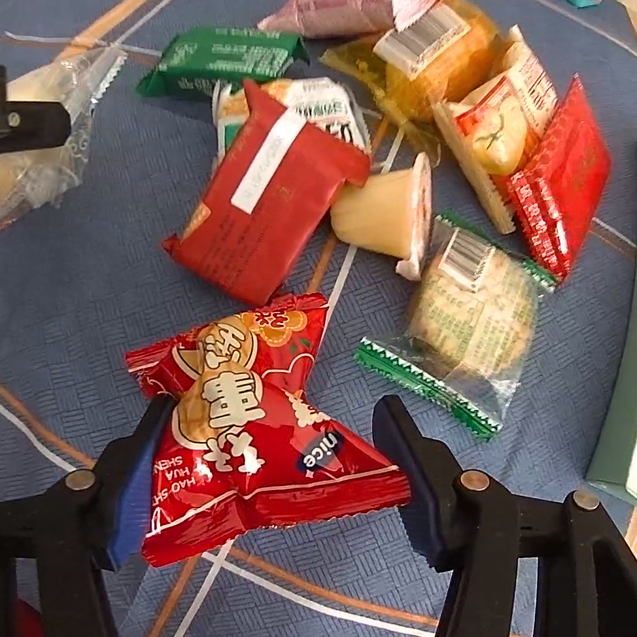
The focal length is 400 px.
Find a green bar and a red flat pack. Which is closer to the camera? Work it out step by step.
Green bar: pixel (223, 61), depth ≈ 17.6 cm
Red flat pack: pixel (271, 189), depth ≈ 13.6 cm
Comparison: 13.6 < 17.6
Answer: red flat pack
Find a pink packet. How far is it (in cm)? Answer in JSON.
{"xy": [351, 2], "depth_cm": 16.2}
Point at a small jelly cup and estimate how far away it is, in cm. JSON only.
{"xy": [390, 217], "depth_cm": 13.9}
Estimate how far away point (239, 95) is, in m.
0.172
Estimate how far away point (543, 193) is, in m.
0.136
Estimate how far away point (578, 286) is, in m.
0.154
